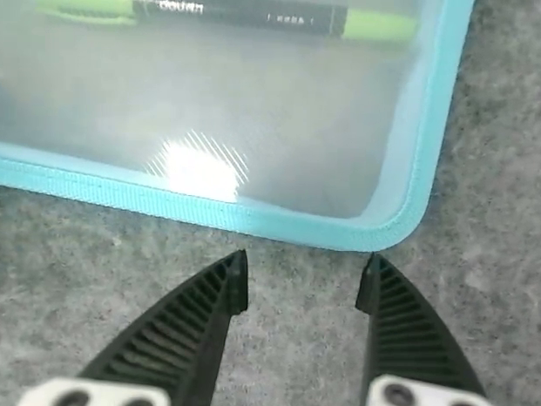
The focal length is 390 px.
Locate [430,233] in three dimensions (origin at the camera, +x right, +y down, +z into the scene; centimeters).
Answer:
(6.3, 1.2, 15.3)

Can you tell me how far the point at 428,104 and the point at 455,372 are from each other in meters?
0.101

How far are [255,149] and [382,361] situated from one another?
0.311 ft

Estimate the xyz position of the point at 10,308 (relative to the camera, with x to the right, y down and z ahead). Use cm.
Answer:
(-10.2, 4.2, 15.6)

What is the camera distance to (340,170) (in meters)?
0.155

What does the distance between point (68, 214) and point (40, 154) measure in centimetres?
2.6

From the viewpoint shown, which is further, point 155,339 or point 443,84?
point 443,84

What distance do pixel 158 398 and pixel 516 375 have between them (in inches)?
5.66

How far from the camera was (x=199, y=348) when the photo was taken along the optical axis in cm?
9.0

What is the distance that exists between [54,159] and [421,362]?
0.148 meters

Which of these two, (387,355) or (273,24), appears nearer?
(387,355)

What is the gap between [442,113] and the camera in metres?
0.149

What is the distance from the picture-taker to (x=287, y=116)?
156 mm

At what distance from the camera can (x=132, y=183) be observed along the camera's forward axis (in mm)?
150

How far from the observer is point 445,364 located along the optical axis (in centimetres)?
8.4

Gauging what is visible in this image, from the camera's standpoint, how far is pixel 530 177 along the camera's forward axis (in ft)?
0.502

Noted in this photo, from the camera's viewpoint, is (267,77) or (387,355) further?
(267,77)

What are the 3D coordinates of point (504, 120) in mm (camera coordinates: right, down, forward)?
(93, -33, 154)

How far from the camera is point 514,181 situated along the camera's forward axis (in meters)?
0.153

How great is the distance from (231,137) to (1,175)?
8.7cm

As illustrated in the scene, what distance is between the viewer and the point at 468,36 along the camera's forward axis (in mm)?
155
